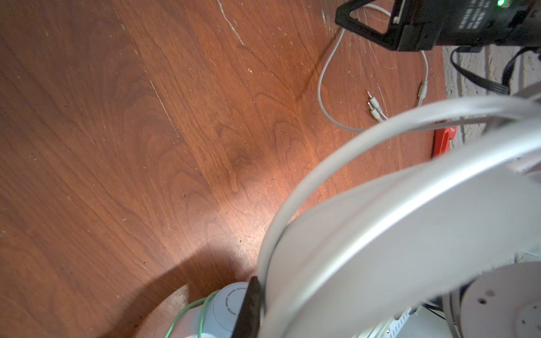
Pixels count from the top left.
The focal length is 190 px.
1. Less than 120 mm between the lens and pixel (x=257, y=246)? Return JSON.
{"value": false}
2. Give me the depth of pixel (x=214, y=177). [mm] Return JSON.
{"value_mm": 216}
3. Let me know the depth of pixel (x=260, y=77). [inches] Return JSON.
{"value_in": 9.1}
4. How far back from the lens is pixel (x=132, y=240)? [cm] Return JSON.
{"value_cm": 18.4}
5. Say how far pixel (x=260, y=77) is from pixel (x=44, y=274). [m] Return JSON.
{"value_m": 0.266}
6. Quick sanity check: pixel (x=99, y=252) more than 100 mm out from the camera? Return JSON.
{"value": true}
